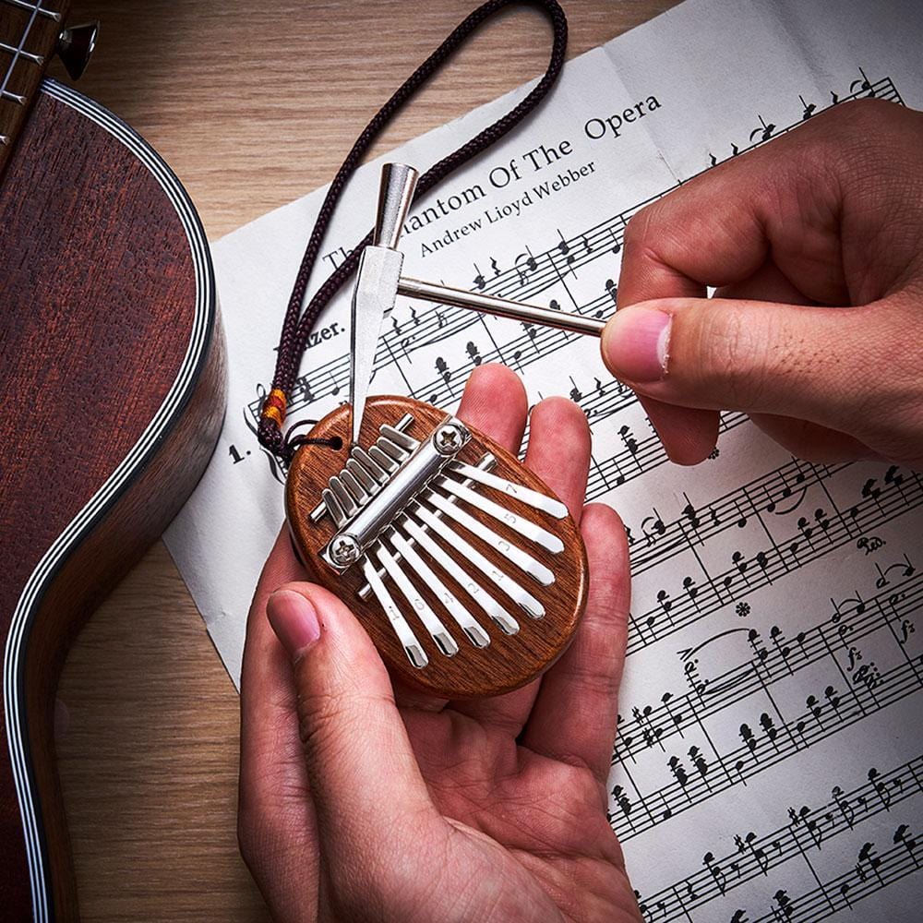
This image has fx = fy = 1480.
Let me know the length of the hammer metal head. Measure in centimetres.
Answer:
6.7
In the real world, how wide is the hammer metal head, in centimetres?
Answer:
1.0
How much distance separates the camera from the hammer metal head, in centimetres?
Answer:
35.0
